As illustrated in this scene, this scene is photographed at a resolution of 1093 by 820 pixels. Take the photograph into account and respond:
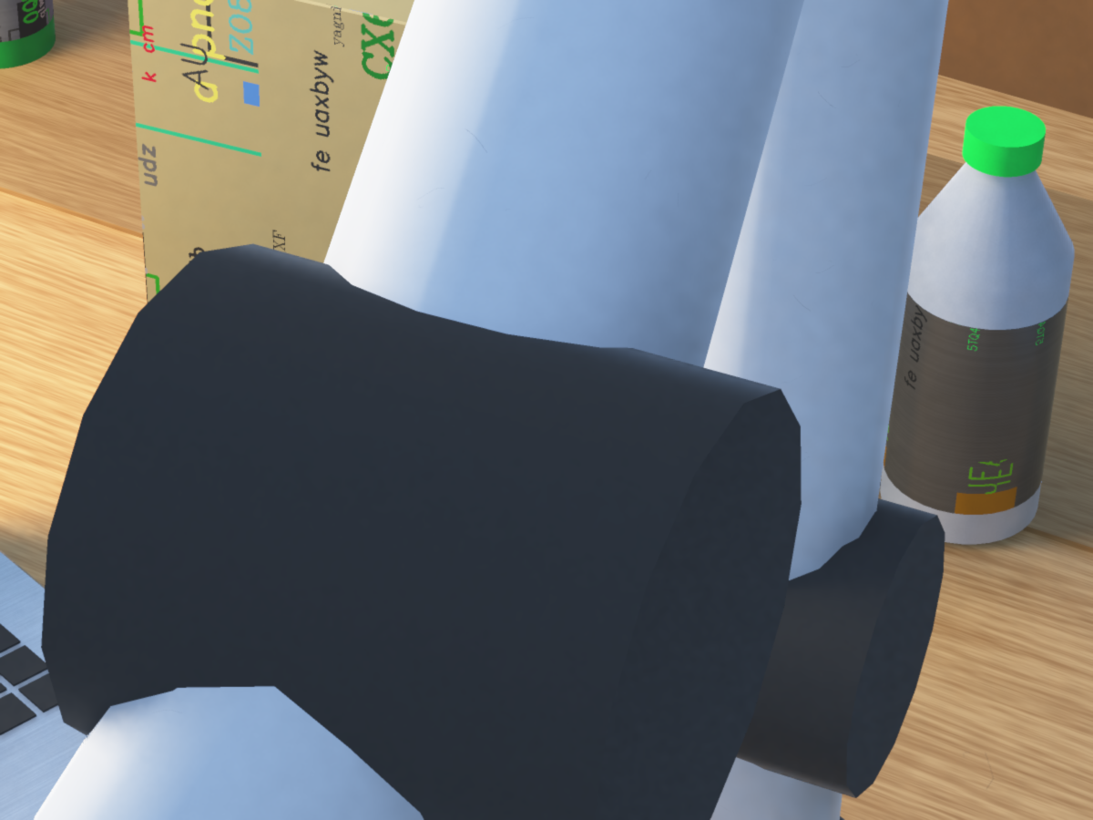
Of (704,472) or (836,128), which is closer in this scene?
(704,472)

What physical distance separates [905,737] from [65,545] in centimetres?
70.5

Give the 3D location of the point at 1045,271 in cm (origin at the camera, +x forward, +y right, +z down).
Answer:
(118.2, 18.9, -5.2)

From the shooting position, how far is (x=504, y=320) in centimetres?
50.6

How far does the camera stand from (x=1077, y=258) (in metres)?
1.42

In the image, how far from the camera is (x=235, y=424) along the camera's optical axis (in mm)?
491

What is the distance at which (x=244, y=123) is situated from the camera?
3.924 ft

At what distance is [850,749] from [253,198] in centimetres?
39.6

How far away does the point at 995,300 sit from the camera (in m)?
1.18

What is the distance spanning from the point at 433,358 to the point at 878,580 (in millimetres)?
445

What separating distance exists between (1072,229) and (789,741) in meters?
0.56

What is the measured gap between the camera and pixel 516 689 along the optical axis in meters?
0.47

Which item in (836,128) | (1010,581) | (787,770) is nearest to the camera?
(836,128)

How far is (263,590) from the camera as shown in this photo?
1.587 ft

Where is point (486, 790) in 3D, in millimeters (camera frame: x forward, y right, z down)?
(478, -9, 58)

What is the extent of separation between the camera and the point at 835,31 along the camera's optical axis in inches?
32.86

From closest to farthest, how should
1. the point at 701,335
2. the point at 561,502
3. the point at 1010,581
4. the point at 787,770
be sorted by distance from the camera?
the point at 561,502
the point at 701,335
the point at 787,770
the point at 1010,581

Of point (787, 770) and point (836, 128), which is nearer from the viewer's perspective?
point (836, 128)

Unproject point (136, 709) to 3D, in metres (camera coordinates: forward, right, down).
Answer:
(0.502, -0.066, 0.048)

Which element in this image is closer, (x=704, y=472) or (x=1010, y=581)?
(x=704, y=472)

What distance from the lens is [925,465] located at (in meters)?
1.24

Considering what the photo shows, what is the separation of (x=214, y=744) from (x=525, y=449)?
6.8 cm

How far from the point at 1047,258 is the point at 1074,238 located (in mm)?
258
